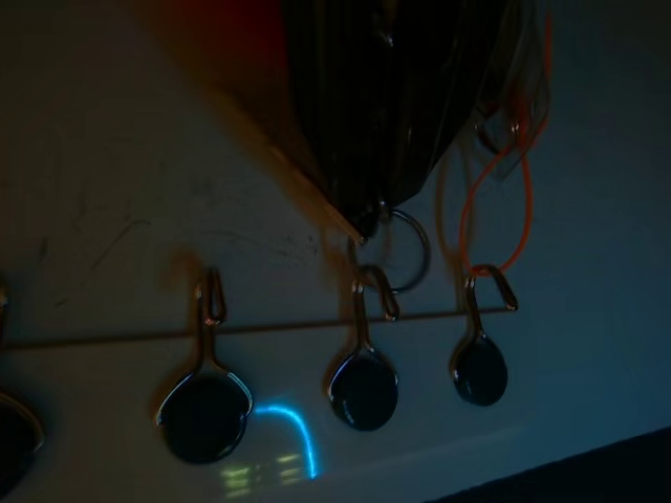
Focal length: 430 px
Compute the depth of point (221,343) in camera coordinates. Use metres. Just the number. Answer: 0.107
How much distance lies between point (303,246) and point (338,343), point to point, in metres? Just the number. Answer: 0.029
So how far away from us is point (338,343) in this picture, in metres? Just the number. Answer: 0.119
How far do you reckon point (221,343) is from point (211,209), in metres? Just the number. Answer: 0.034
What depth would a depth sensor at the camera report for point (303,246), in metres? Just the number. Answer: 0.117
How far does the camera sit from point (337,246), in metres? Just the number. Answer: 0.121
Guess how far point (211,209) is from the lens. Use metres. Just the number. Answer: 0.109
